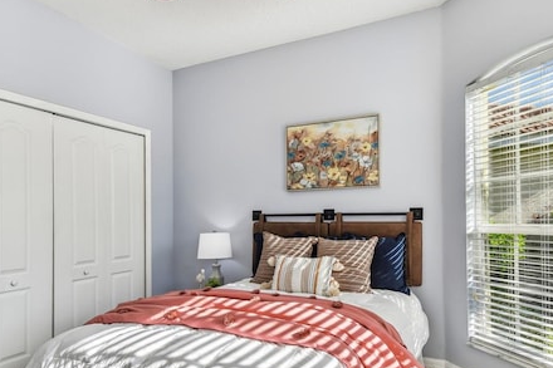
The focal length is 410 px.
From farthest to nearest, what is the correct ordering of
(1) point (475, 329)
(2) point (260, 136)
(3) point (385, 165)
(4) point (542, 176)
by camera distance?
(2) point (260, 136), (3) point (385, 165), (1) point (475, 329), (4) point (542, 176)

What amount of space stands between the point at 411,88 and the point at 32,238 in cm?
310

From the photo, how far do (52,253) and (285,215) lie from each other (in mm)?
1945

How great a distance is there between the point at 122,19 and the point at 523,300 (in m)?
3.64

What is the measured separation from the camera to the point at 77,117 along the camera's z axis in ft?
11.1

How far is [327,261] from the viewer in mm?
2913

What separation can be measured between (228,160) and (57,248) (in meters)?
1.76

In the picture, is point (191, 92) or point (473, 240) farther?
point (191, 92)

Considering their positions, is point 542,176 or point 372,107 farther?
point 372,107

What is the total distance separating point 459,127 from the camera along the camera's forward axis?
9.98 ft

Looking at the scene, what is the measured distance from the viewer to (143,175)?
4038 mm

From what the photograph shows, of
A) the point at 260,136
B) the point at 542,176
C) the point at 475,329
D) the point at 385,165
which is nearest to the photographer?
the point at 542,176

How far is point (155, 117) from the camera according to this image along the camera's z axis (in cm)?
445

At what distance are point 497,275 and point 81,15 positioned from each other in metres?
3.74

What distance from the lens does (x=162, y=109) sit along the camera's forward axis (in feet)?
15.0

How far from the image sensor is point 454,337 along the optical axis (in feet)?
9.95

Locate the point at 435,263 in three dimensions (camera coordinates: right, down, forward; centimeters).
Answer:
(124, 62, 319)

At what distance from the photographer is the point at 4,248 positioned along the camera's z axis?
2850 millimetres

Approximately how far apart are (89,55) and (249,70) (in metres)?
1.46

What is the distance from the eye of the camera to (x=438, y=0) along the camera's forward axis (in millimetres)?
3167

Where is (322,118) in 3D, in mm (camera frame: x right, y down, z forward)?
(420, -594, 3770)

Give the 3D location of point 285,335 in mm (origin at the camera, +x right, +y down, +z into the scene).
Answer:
(43, 678, 1837)

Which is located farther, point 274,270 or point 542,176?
point 274,270
